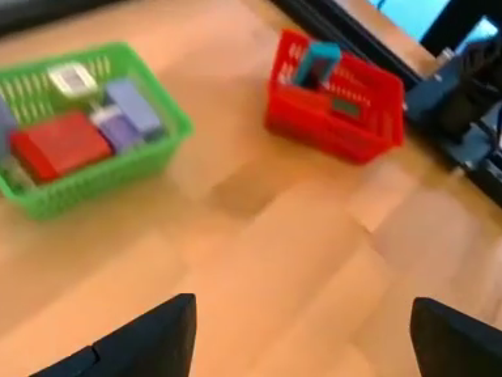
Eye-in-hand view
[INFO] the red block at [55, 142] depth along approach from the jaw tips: 21 centimeters
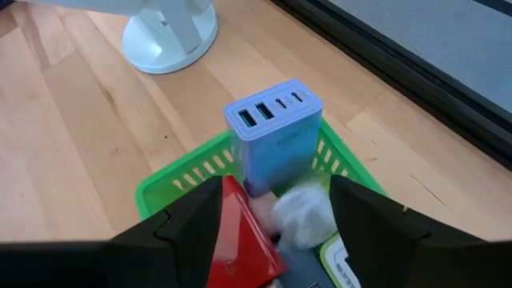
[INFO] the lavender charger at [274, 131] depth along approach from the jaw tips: 2 centimeters
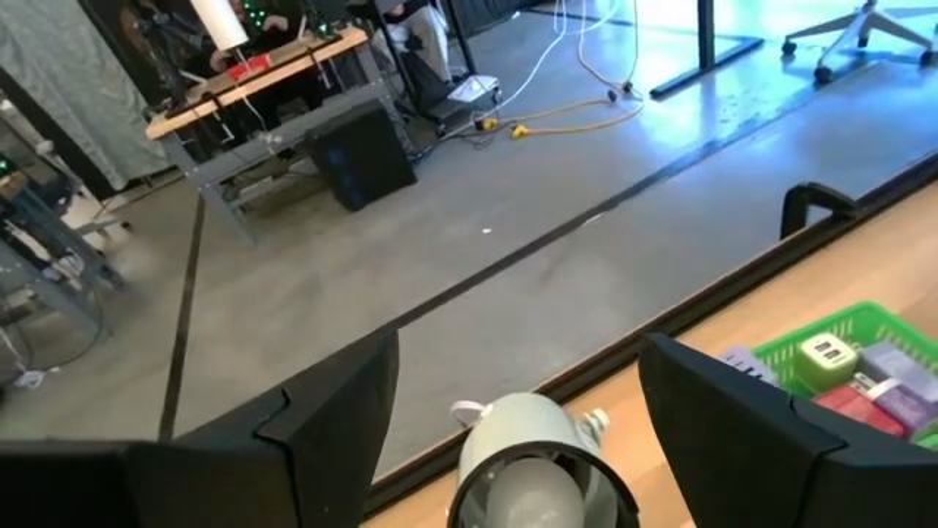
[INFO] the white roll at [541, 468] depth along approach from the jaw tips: 13 centimeters
